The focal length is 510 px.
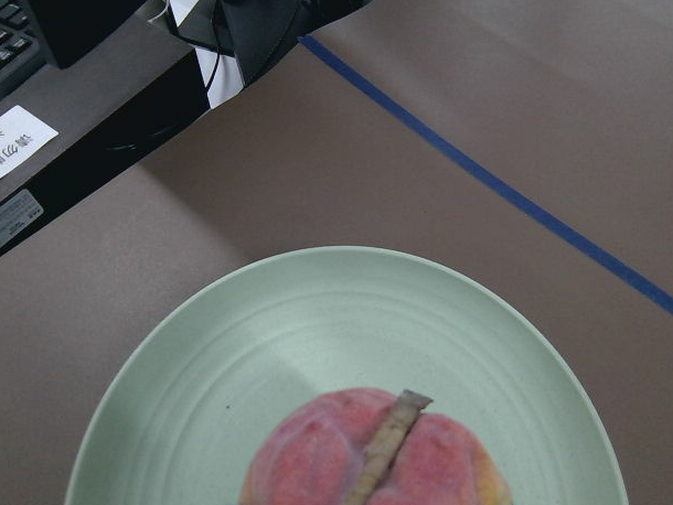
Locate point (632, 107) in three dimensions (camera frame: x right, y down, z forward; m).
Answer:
(0.211, -0.103, 0.363)

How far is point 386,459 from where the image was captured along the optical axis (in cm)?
14.8

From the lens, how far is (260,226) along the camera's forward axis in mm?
304

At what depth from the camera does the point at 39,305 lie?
0.901 ft

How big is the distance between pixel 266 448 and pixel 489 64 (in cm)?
32.5

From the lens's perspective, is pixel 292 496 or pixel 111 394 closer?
pixel 292 496

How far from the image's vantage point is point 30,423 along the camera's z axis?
9.67 inches

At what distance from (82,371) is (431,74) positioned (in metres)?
0.298

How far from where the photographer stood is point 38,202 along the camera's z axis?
369 millimetres

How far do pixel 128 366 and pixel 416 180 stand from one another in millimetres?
199

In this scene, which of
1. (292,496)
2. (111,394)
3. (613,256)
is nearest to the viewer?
(292,496)

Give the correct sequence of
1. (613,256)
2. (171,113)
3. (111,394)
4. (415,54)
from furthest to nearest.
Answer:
1. (171,113)
2. (415,54)
3. (613,256)
4. (111,394)

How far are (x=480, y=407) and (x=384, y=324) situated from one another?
61 millimetres

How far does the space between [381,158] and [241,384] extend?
0.553 feet

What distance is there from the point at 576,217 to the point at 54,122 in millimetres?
373

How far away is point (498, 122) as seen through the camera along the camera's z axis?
350 mm

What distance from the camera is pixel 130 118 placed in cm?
40.1

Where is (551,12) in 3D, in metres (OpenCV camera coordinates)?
(0.173, -0.194, 0.409)

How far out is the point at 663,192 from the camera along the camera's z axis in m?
0.327

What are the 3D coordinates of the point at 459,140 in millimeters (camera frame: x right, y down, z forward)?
(82, -75, 342)

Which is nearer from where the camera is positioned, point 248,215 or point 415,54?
point 248,215

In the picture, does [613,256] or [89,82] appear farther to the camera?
[89,82]

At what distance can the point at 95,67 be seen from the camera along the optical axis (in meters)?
0.407
